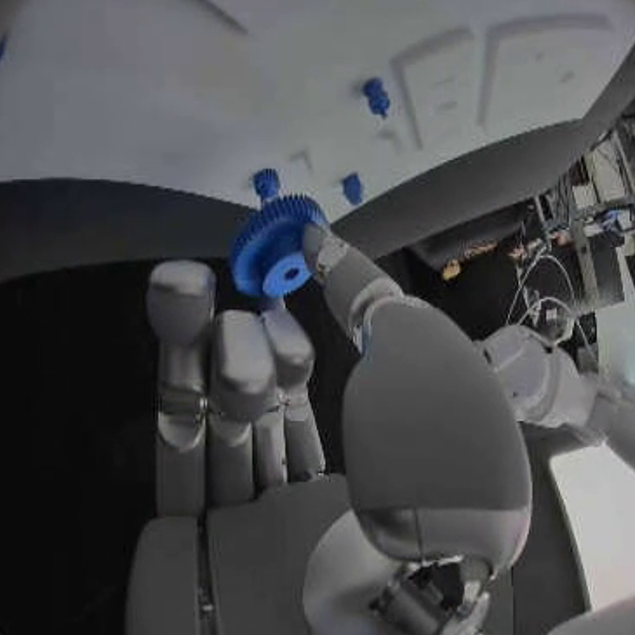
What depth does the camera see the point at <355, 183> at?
222 mm
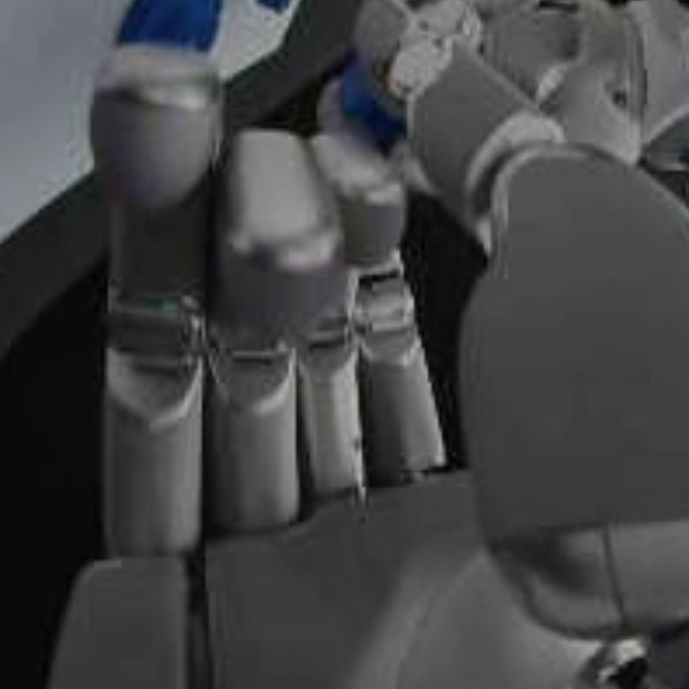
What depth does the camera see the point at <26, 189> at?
199 mm
